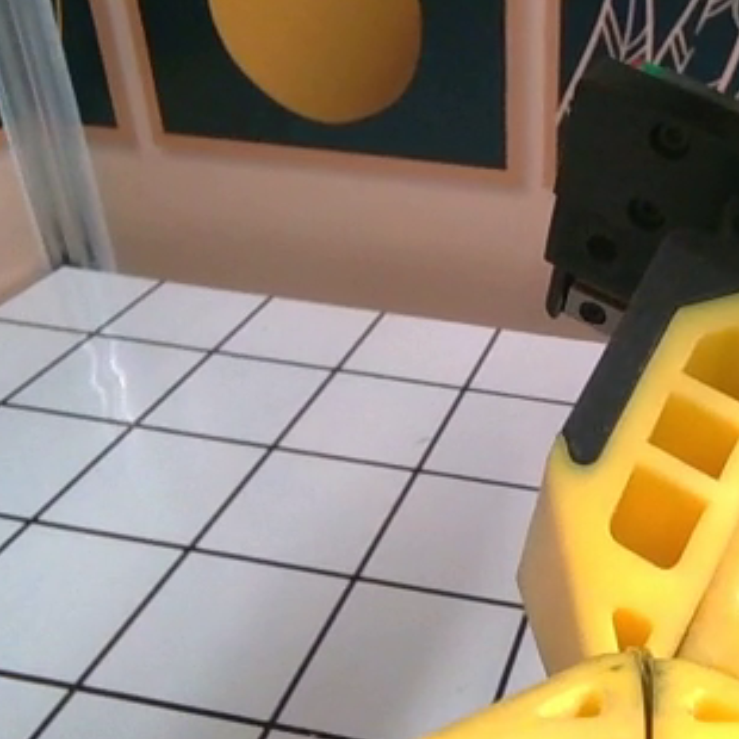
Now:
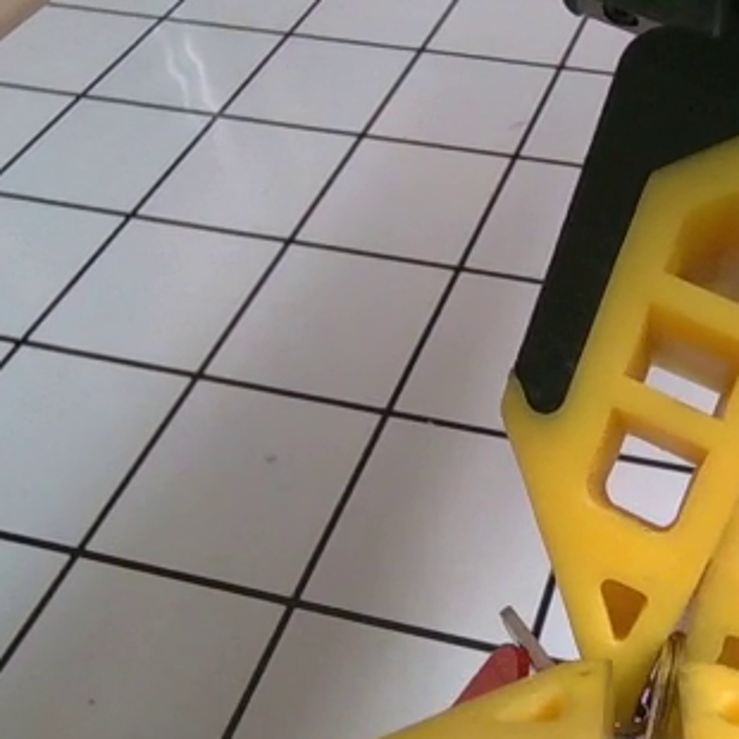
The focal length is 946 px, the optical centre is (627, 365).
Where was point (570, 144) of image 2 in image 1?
[470, 459]
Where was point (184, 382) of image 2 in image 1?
[59, 692]
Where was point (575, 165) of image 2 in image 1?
[475, 476]
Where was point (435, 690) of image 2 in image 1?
out of view
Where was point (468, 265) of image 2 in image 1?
[363, 574]
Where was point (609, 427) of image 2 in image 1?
moved
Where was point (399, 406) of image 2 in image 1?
[281, 717]
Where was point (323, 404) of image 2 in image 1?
[202, 715]
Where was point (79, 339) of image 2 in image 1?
out of view
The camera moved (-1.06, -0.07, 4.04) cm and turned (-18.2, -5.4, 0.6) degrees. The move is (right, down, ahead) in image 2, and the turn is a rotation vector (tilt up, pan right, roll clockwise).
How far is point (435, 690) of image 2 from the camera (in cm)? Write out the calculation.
Match in image 1: out of view, so can't triangulate
Estimated depth ~ 35.9 cm
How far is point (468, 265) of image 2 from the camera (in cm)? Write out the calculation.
Match in image 1: (363, 574)
Lens distortion: small
Without the rotation = (363, 574) rotated by (18.2, 5.4, -0.6) degrees = (462, 271)
Shift in x = 462 - 468 = -6 px, too small to triangulate
Estimated depth ~ 50.9 cm
